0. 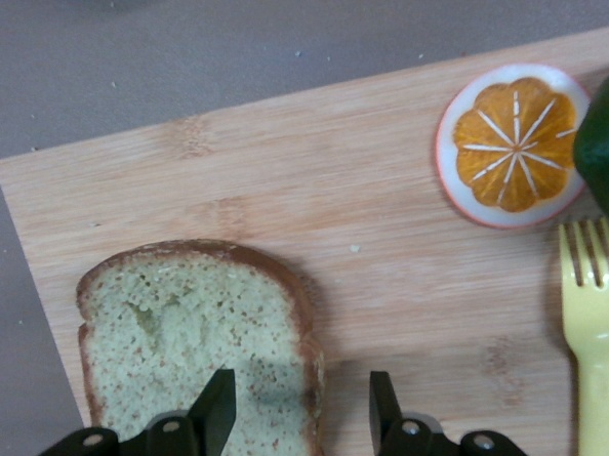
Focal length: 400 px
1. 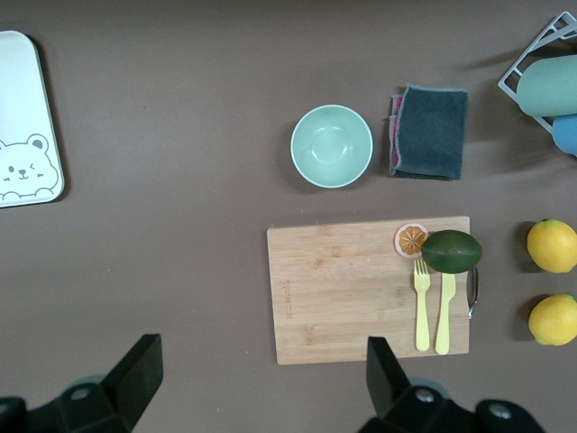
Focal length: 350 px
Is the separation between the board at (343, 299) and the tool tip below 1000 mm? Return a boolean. true
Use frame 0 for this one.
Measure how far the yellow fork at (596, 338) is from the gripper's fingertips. 116 mm
